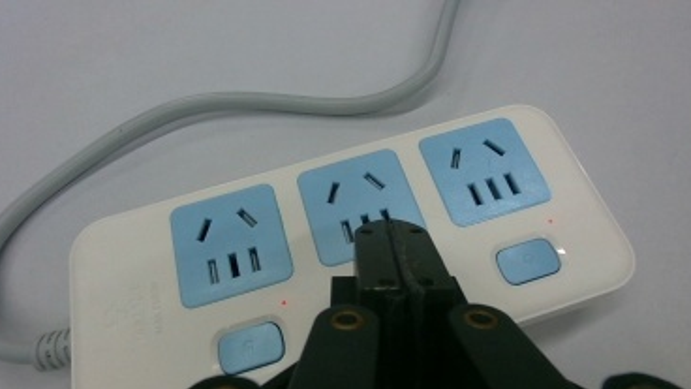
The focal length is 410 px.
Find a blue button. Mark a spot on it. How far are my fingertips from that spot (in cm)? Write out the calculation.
Where the fingertips would meet: pixel (389, 252), depth ≈ 11.4 cm
Blue button: pixel (250, 344), depth ≈ 11.4 cm
Forward = object depth - fingertip depth = 11.4 - 11.4 = 0.0 cm
Right of the fingertips ≈ -3.9 cm
Down from the fingertips ≈ 2.6 cm
Total distance = √(forward² + right² + down²) = √(0.0² + (-3.9)² + 2.6²) = 4.7 cm
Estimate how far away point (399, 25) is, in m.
0.203
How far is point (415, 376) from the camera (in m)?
0.077
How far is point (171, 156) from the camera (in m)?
0.175
